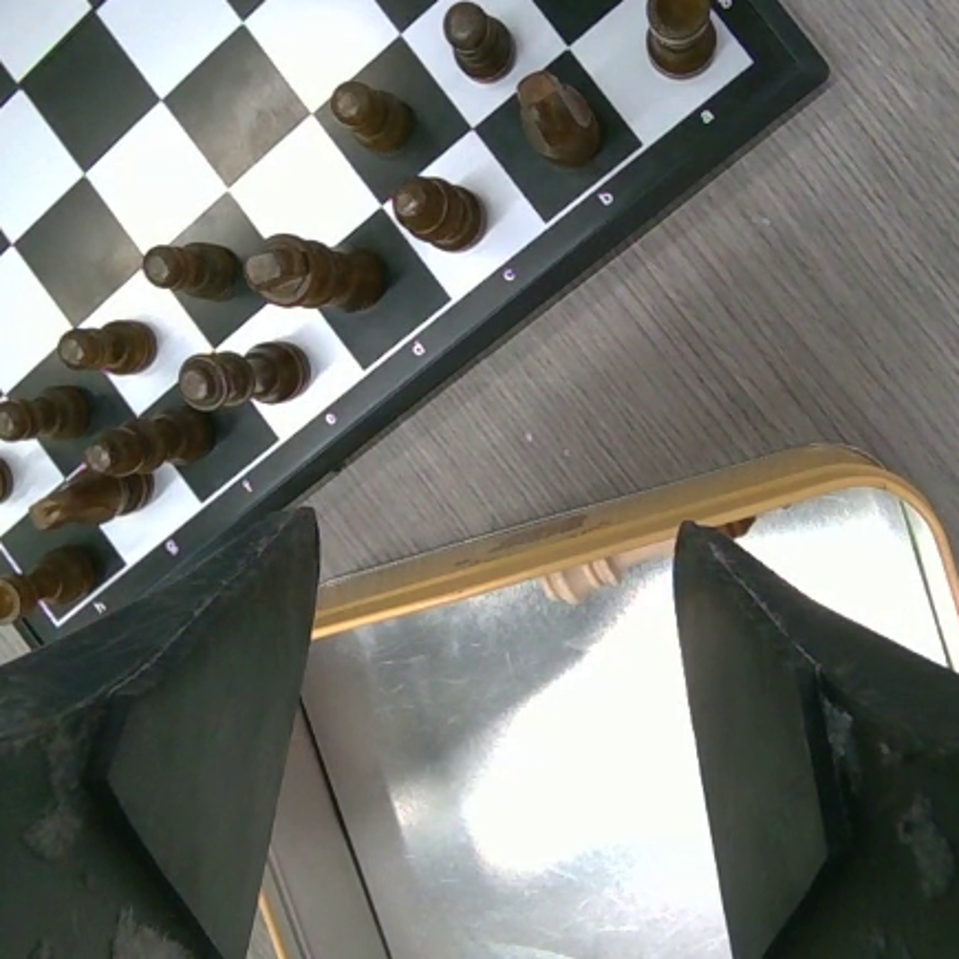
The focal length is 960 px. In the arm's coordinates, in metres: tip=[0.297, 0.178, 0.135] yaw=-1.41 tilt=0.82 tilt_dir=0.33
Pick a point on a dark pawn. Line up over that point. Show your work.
Dark pawn: at (442, 208)
Going straight down, the gripper lands at: (573, 462)
Error right in the image ≈ -0.026 m
Error up in the image ≈ 0.063 m
Image right, in the arm's axes = (cos(yaw), sin(yaw)) = (cos(-1.41), sin(-1.41)) = (0.160, -0.987)
Image up, in the arm's axes = (-sin(yaw), cos(yaw)) = (0.987, 0.160)
Move = error right × image right + error up × image up = -0.026 × (0.160, -0.987) + 0.063 × (0.987, 0.160) = (0.058, 0.036) m
Target = tip + move = (0.297, 0.178) + (0.058, 0.036) = (0.355, 0.214) m
Distance to move = √(0.058² + 0.036²) = 0.068 m
Lined up before moving (within 0.02 m)? 0.068 ≥ 0.02, so no
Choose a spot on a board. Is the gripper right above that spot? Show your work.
Board: at (18, 98)
Going straight down, the gripper lands at: (573, 462)
Error right in the image ≈ -0.160 m
Error up in the image ≈ 0.103 m
Image right, in the arm's axes = (cos(yaw), sin(yaw)) = (cos(-1.41), sin(-1.41)) = (0.160, -0.987)
Image up, in the arm's axes = (-sin(yaw), cos(yaw)) = (0.987, 0.160)
Move = error right × image right + error up × image up = -0.160 × (0.160, -0.987) + 0.103 × (0.987, 0.160) = (0.076, 0.174) m
Target = tip + move = (0.297, 0.178) + (0.076, 0.174) = (0.373, 0.352) m
Distance to move = √(0.076² + 0.174²) = 0.190 m
Lined up (within 0.02 m)? 0.190 ≥ 0.02, so no
